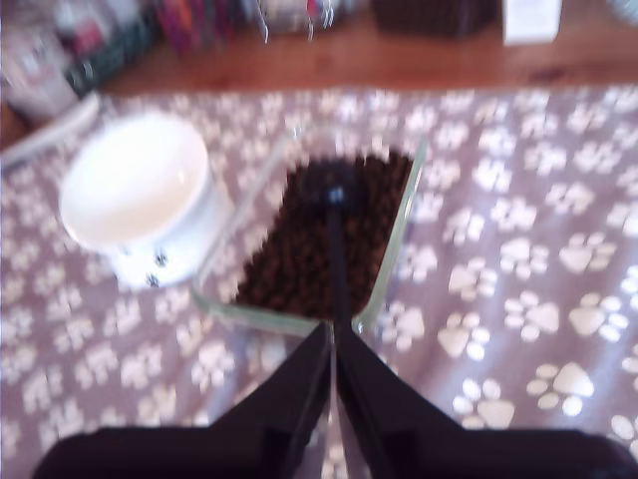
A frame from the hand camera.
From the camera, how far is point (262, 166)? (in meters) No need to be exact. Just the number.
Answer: 0.46
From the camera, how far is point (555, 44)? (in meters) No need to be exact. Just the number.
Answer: 0.49
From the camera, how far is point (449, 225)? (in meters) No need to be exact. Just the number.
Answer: 0.35
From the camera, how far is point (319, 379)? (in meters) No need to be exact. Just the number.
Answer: 0.10
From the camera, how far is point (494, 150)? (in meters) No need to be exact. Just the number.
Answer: 0.39
